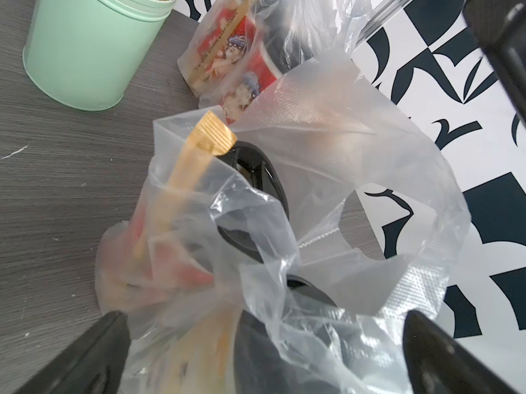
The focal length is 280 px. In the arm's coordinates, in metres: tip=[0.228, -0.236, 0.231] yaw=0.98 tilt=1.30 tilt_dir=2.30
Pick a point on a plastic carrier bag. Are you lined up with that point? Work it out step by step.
Plastic carrier bag: pixel (271, 22)
Going straight down, the gripper lands at: (72, 392)
Error right in the picture ≈ 0.034 m
Error up in the picture ≈ 0.314 m
Picture right, in the arm's axes = (cos(yaw), sin(yaw)) = (cos(0.98), sin(0.98)) = (0.557, 0.830)
Picture up, in the arm's axes = (-sin(yaw), cos(yaw)) = (-0.830, 0.557)
Move = error right × picture right + error up × picture up = 0.034 × (0.557, 0.830) + 0.314 × (-0.830, 0.557) = (-0.242, 0.203) m
New position = tip + move = (0.228, -0.236) + (-0.242, 0.203) = (-0.014, -0.033) m
Length of the move = √((-0.242)² + 0.203²) = 0.316 m
Lined up (within 0.02 m)? 0.316 ≥ 0.02, so no
